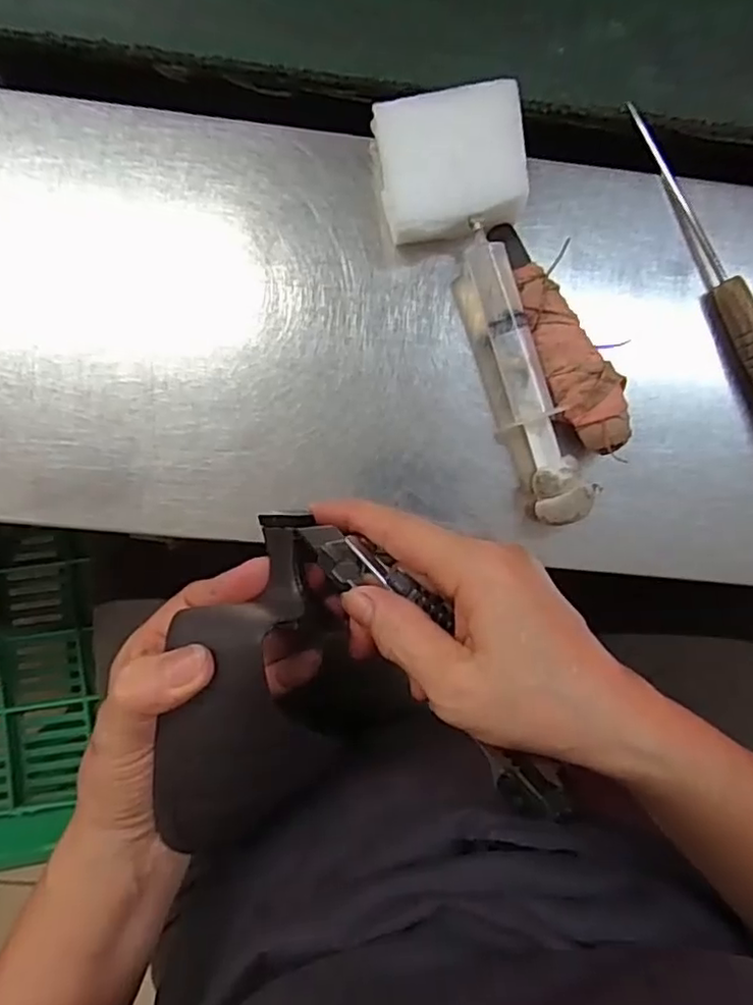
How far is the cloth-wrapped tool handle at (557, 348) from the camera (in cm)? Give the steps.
Endpoints: (509, 224), (599, 455)
Actual size ~ 11.5 cm
Size in the image = sqrt((599 - 509)**2 + (455 - 224)**2) = 248 px
Focal length ~ 640 px
Depth = focal length * actual size / size in the image = 640 * 11.5 / 248 = 29.7 cm
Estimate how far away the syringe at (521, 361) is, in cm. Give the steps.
Endpoints: (474, 226), (578, 521)
Actual size ~ 14.3 cm
Size in the image = sqrt((578 - 474)**2 + (521 - 226)**2) = 313 px
Depth = focal length * actual size / size in the image = 640 * 14.3 / 313 = 29.2 cm
